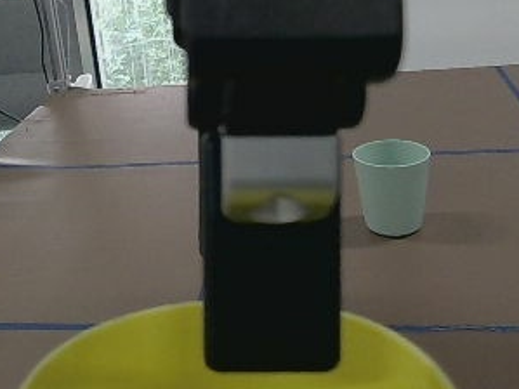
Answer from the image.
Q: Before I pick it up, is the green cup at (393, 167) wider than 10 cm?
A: No
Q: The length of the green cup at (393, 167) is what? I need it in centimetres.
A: 11 cm
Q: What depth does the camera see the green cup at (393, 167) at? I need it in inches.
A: 32 in
